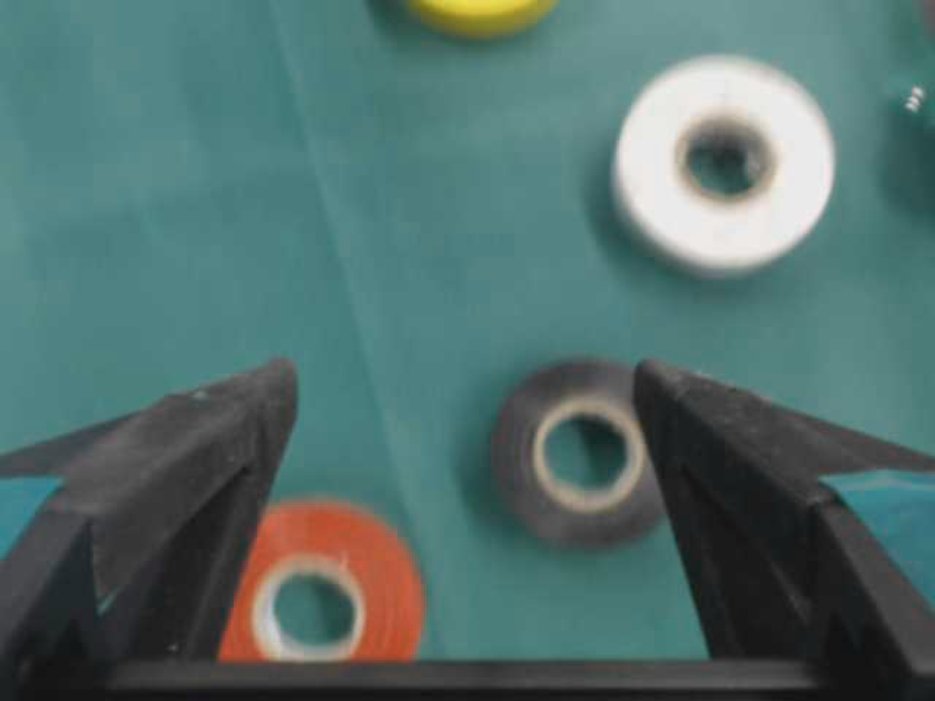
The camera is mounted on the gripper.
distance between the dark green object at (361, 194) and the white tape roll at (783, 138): 155 mm
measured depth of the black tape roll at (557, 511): 311 mm
